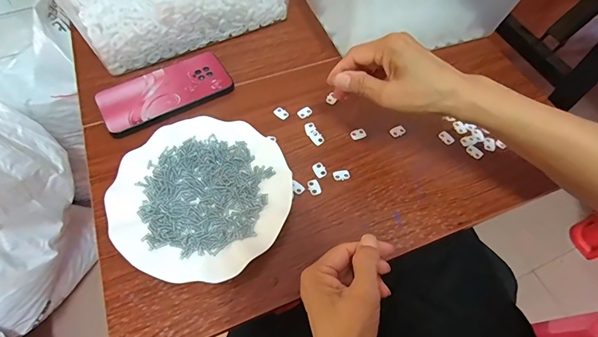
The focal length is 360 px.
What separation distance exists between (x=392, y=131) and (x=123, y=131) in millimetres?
328

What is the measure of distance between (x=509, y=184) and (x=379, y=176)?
151mm

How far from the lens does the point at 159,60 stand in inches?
19.48

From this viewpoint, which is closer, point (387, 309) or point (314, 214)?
point (314, 214)

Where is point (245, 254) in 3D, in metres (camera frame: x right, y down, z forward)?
(-0.051, 0.083, 0.343)

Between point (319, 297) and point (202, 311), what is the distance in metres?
0.119

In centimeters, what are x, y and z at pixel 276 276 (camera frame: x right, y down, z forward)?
(-2.2, 10.6, 34.7)

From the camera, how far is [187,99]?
0.452 metres

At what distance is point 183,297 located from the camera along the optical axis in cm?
33.9

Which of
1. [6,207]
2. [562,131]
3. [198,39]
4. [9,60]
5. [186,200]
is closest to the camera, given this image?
[562,131]

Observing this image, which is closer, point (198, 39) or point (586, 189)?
point (586, 189)

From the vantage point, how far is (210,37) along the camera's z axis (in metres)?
0.509

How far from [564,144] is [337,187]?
0.213m

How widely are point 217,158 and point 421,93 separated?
227 mm

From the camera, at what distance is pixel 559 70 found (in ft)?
1.837

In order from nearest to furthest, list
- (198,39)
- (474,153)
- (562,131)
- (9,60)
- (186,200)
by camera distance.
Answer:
(562,131)
(186,200)
(474,153)
(198,39)
(9,60)

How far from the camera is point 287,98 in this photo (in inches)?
18.50

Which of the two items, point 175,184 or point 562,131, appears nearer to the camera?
point 562,131

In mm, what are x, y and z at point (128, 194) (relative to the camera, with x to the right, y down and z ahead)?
(-179, 27, 373)

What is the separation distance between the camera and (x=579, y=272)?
2.925ft

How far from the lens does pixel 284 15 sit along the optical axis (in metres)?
0.545

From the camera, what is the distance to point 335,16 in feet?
1.693

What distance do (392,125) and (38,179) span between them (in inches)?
23.75
